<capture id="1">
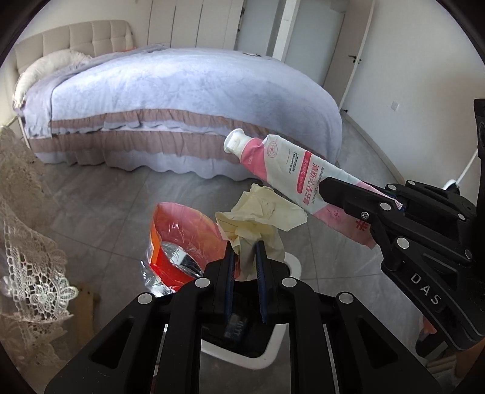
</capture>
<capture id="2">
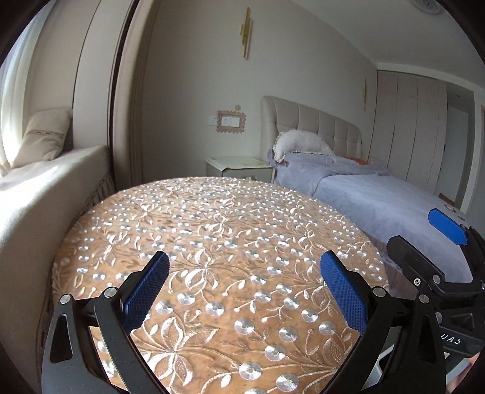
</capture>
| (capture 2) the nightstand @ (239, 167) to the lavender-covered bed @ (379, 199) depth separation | 48.1 centimetres. |
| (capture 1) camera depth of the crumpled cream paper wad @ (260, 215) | 12.6 centimetres. |
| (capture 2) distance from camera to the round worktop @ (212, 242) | 35.7 centimetres. |
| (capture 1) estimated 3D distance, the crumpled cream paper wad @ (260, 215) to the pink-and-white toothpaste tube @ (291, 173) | 4.3 centimetres. |
